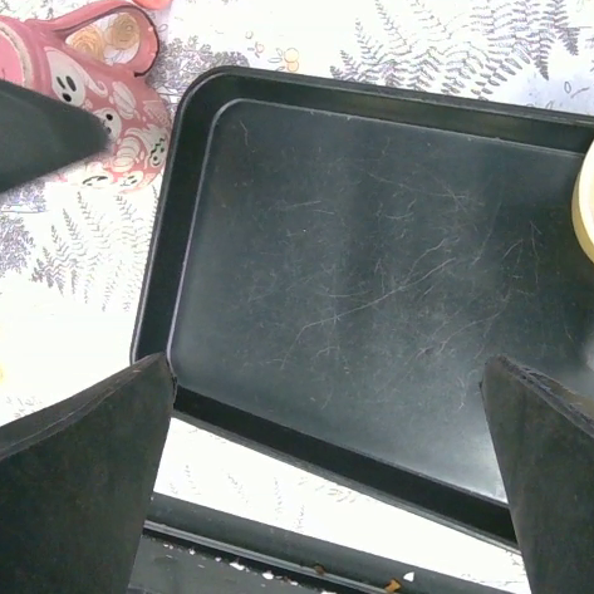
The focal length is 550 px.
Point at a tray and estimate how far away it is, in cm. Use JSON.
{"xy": [366, 255], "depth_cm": 35.1}
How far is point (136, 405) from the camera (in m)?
0.122
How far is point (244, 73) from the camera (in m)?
0.351
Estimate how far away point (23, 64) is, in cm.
29.4
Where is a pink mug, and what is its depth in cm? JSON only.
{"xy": [19, 50], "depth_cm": 29.4}
